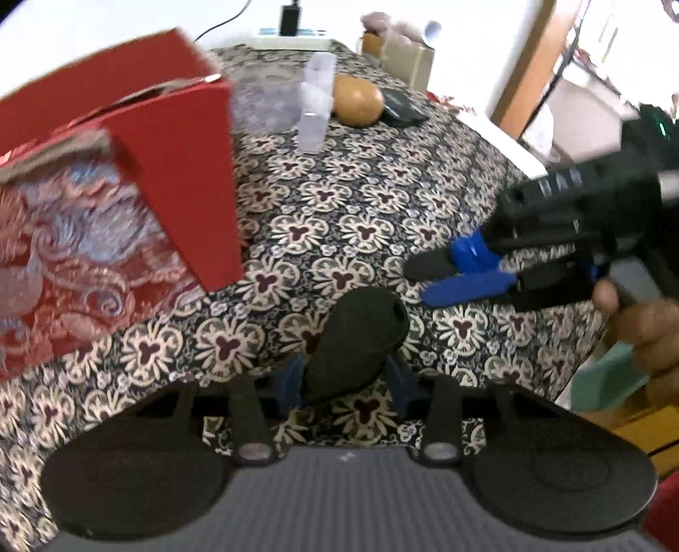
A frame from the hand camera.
- Am I right that the cardboard box at (407,59) is closer to the camera than the patterned tablecloth at (339,204), or not?
- No
- depth from camera for the power strip at (293,40)
- Approximately 486 mm
- depth of the red box at (178,169)
- Approximately 114 mm
- Tell me the distance from the viewpoint to the surface at (151,63).
- Approximately 184 mm
- How far do you reckon the power strip at (293,40) is from the cardboard box at (407,59)?
- Approximately 228 mm
